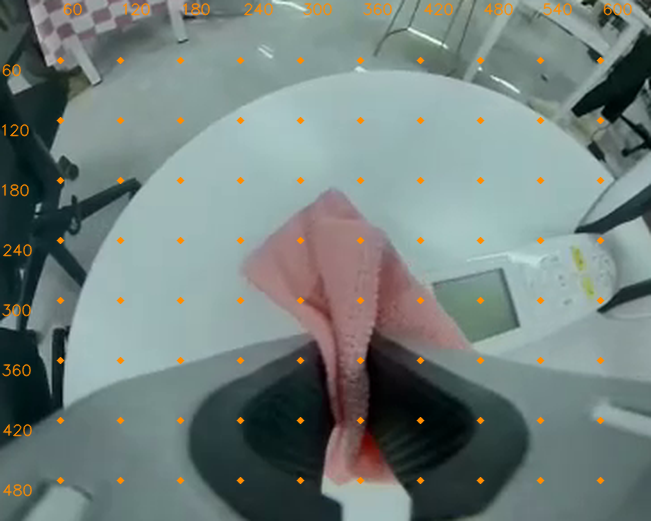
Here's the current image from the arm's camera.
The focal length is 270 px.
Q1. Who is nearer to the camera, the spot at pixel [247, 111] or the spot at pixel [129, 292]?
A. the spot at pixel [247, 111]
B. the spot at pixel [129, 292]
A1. B

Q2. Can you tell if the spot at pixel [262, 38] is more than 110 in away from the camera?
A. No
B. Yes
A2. A

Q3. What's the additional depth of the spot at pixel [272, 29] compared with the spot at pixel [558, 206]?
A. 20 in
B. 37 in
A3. B

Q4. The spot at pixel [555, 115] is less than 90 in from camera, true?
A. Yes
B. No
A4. A

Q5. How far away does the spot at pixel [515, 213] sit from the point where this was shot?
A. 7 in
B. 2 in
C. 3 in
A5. A

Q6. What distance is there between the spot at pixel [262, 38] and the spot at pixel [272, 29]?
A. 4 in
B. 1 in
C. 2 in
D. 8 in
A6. A

